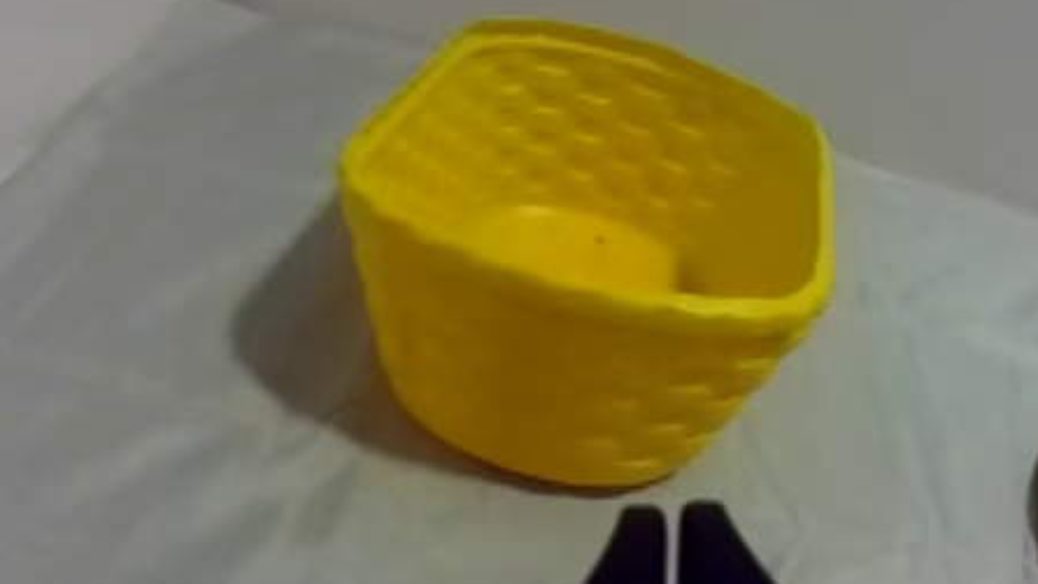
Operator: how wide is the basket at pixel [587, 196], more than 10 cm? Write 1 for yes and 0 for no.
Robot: 1
